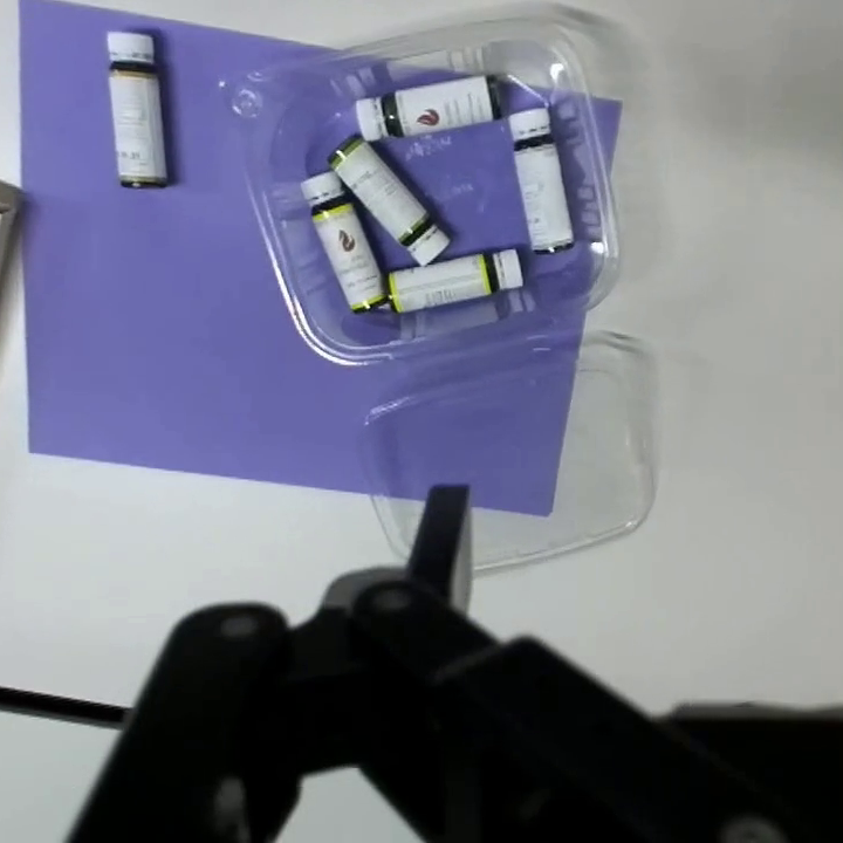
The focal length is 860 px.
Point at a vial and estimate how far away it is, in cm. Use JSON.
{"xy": [360, 168], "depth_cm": 47.6}
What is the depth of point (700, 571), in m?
0.593
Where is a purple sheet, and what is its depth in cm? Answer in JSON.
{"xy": [183, 384], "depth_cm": 52.0}
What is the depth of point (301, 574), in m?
0.566
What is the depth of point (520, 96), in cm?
48.9
